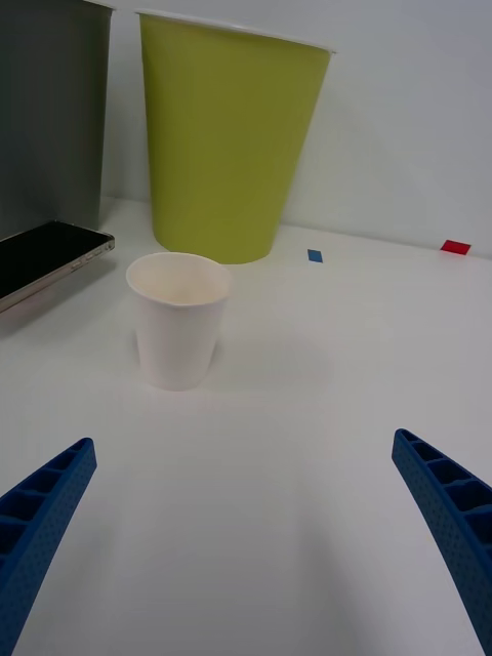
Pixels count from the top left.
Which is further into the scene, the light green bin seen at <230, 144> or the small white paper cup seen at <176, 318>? light green bin
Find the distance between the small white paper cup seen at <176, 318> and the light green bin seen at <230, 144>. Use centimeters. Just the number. 22.8
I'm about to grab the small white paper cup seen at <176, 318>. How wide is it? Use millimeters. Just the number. 57
